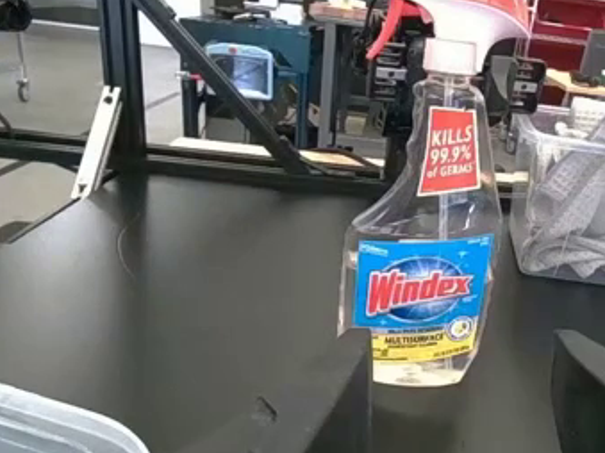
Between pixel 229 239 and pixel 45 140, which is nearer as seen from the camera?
pixel 229 239

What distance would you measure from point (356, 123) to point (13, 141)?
8.248 ft

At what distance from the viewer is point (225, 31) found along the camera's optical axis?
2880 mm

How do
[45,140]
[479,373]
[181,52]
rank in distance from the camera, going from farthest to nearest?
[45,140] > [181,52] > [479,373]

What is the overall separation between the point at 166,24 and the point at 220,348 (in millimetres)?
456

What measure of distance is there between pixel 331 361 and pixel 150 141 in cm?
83.9

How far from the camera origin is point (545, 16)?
4.425 meters

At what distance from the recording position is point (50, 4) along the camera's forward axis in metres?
5.222

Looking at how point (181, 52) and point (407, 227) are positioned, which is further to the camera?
point (181, 52)

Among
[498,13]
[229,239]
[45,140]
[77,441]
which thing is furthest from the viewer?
[45,140]

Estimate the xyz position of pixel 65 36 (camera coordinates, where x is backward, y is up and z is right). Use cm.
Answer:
(-572.2, 170.1, -208.0)

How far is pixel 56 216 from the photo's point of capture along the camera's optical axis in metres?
0.656

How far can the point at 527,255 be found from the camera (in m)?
0.567

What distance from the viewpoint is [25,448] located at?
0.499 feet

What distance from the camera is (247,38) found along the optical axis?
286.0 cm

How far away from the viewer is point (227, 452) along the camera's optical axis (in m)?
0.062

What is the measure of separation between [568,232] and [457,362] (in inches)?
9.34

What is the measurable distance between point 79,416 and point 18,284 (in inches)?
15.96

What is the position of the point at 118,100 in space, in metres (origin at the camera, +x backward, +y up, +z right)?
(-0.770, 0.154, -0.220)

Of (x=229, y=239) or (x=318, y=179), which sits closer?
(x=229, y=239)

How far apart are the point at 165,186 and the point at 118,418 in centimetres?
42.6

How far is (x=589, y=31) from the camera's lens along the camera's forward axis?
392.1 centimetres

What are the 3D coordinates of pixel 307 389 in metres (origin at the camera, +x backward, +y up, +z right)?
(-0.078, -0.022, 0.001)
